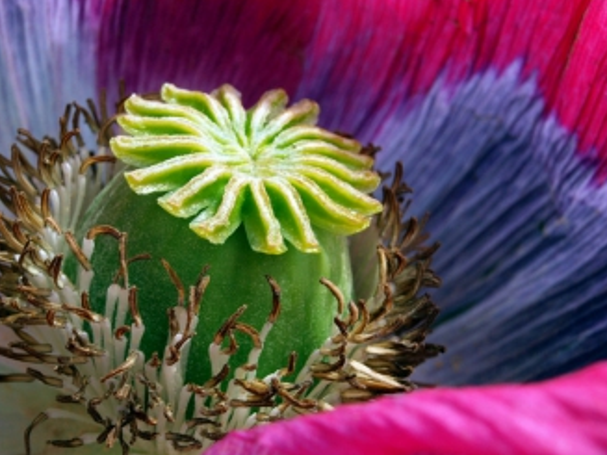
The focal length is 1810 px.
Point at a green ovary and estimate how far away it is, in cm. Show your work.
Position in the image: (223, 285)
Edges: (78, 233), (331, 318)
Size in pixels = sqrt((331 - 78)**2 + (318 - 233)**2) = 267 px
Real size ~ 1.9 cm
Distance = focal length * real size / size in pixels = 1810 * 1.9 / 267 = 12.9 cm
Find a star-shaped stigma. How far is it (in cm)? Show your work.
Position in the image: (247, 166)
Edges: (114, 138), (381, 205)
Size in pixels = sqrt((381 - 114)**2 + (205 - 138)**2) = 275 px
Real size ~ 2.0 cm
Distance = focal length * real size / size in pixels = 1810 * 2.0 / 275 = 13.2 cm
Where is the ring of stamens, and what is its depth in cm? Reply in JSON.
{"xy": [117, 327], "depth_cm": 12.7}
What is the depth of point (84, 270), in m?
0.13
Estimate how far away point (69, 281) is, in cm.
13.2
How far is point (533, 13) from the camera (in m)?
0.14
